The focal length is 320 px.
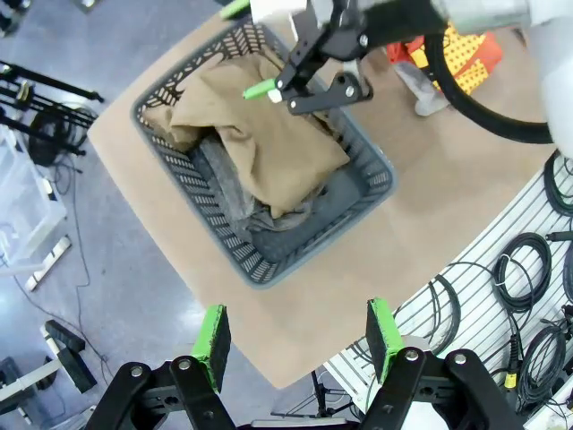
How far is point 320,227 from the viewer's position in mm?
492

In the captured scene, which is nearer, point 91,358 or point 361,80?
point 361,80

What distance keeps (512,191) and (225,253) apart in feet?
1.585

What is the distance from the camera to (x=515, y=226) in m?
0.604

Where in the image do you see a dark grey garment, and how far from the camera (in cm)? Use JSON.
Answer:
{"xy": [219, 179], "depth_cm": 42.8}

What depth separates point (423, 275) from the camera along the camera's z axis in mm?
486

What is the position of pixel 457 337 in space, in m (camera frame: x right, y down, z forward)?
(0.375, 0.266, 0.612)

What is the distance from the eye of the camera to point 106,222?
4.783ft

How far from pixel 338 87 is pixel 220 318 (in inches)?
6.19

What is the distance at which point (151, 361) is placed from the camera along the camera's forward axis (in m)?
1.472

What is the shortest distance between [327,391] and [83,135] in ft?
5.683

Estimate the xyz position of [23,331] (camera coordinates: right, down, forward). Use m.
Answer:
(-1.762, 0.773, 1.551)

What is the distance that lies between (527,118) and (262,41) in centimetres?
48.8

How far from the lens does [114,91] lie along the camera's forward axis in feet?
4.714

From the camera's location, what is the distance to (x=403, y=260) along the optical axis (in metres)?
0.488

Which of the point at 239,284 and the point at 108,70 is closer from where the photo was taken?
the point at 239,284

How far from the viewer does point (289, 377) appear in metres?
0.507

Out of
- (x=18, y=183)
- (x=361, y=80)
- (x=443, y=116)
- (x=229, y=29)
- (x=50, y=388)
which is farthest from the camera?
(x=50, y=388)
